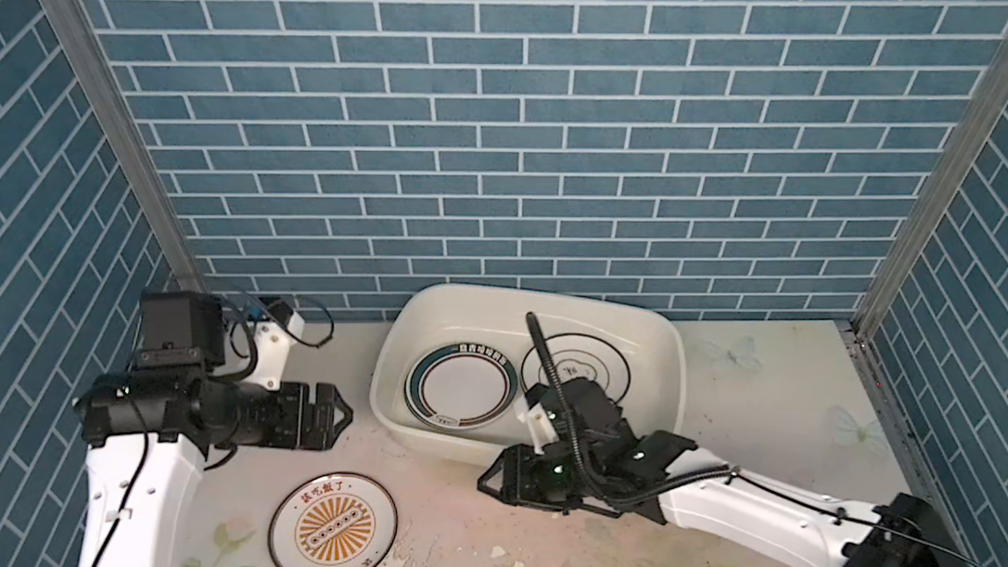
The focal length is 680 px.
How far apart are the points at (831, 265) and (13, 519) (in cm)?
123.6
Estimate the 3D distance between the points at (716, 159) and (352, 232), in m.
0.58
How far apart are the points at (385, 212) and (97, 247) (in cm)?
40.5
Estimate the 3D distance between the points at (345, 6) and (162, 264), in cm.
52.4
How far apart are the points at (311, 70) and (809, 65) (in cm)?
66.6
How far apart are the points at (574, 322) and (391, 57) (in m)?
0.50
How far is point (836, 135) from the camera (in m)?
0.99
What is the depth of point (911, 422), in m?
1.15
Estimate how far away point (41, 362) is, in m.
0.81
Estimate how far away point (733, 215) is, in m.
1.09
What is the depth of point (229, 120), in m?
0.97
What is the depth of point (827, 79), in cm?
92.5
